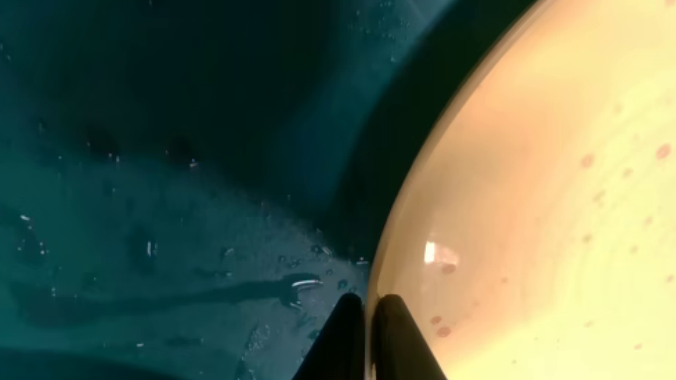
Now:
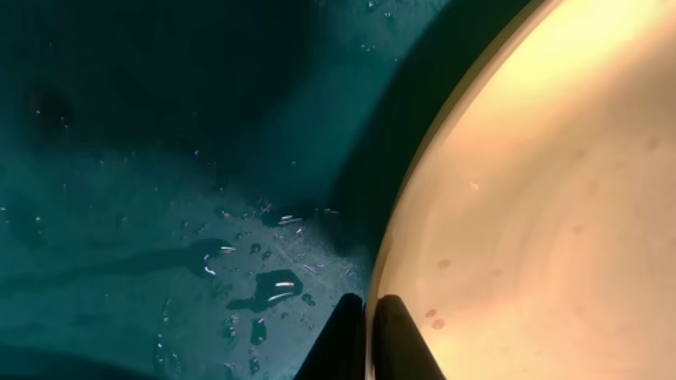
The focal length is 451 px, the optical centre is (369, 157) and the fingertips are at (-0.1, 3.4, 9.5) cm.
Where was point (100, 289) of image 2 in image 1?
[197, 314]
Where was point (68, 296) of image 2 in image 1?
[168, 319]
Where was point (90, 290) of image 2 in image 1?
[189, 315]
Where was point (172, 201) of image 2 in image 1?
[274, 237]
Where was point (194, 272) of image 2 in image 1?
[283, 303]
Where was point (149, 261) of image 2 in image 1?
[245, 291]
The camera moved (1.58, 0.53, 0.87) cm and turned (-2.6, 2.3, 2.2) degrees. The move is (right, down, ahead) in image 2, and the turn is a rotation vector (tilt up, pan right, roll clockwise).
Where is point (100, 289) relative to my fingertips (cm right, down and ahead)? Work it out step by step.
Same point in image 1: (197, 314)
Lens distortion: small
With the camera's turn undone = (197, 314) rotated by (2.6, -2.3, -2.2) degrees = (185, 300)
Shift in x = 185 − 100 = 85 px
Pixels from centre = 185 − 369 = -184 px
Depth = (focal length × move right − pixels from centre × move ahead) / shift = (451 × 1.58 − (-184) × 0.87) / 85 = (712.58 − (-160.08)) / 85 = 872.66 / 85 = 10.3 cm
Right of the camera = (x − centre x) × depth / focal length = (100 − 369) × 10.3 / 451 = -6.1 cm
Down from the camera = (y − centre y) × depth / focal length = (289 − 157) × 10.3 / 451 = 3.0 cm
Offset = (right, down, depth) − fingertips = (-6.1, 3.0, 10.3) − (-0.1, 3.4, 9.5) = (-6.0, -0.4, 0.8) cm
Between the fingers? no
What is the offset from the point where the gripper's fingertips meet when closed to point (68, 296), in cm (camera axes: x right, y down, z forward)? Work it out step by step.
Same point in image 1: (168, 319)
Lens distortion: small
With the camera's turn undone = (168, 319) rotated by (2.6, -2.3, -2.2) degrees = (155, 307)
Shift in x = 155 − 68 = 87 px
Pixels from centre = 155 − 369 = -214 px
Depth = (focal length × move right − pixels from centre × move ahead) / shift = (451 × 1.58 − (-214) × 0.87) / 87 = (712.58 − (-186.18)) / 87 = 898.76 / 87 = 10.3 cm
Right of the camera = (x − centre x) × depth / focal length = (68 − 369) × 10.3 / 451 = -6.9 cm
Down from the camera = (y − centre y) × depth / focal length = (296 − 157) × 10.3 / 451 = 3.2 cm
Offset = (right, down, depth) − fingertips = (-6.9, 3.2, 10.3) − (-0.1, 3.4, 9.5) = (-6.8, -0.2, 0.8) cm
Between the fingers? no
